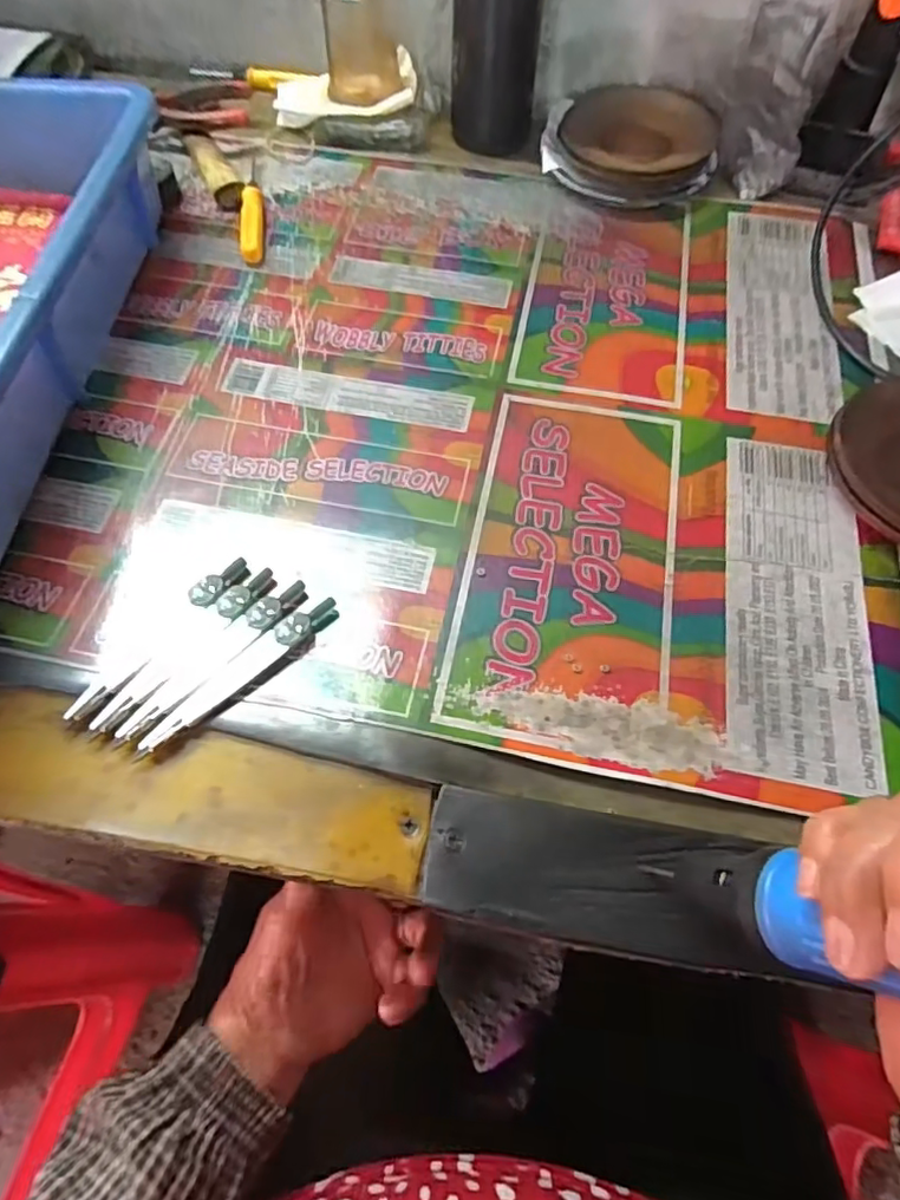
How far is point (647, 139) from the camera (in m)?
0.518
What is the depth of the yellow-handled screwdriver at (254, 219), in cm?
49.7
